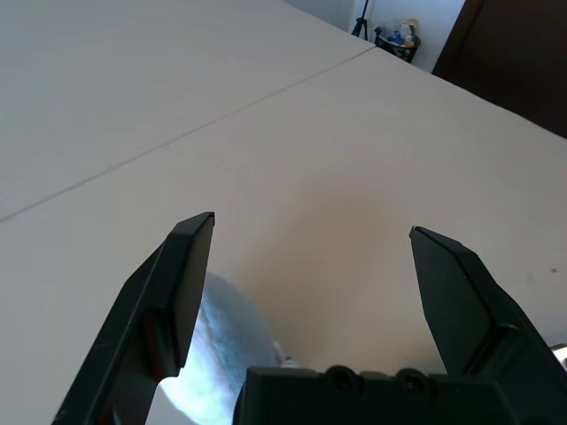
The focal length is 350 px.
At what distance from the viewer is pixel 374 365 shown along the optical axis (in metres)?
0.25

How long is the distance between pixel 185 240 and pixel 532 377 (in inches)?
3.37

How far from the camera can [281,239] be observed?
0.32 metres

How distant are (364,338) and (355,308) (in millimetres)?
24

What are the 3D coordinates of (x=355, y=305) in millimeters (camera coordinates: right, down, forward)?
(58, 72, 280)

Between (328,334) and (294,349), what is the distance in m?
0.03

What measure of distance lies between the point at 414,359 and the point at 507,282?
0.12 meters

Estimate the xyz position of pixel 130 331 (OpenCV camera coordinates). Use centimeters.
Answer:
(-3.0, 2.3, 7.0)

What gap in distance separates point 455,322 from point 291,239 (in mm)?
227

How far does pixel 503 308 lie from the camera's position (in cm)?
8.0

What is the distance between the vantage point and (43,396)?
220 millimetres

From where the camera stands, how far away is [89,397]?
0.190 feet

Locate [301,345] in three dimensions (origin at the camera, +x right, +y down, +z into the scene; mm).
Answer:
(14, 96, 259)

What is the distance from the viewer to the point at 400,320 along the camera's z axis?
274mm

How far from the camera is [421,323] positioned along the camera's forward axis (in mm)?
273

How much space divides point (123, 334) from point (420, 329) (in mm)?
252

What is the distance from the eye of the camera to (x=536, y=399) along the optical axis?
70 mm

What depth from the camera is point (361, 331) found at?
26.8 cm
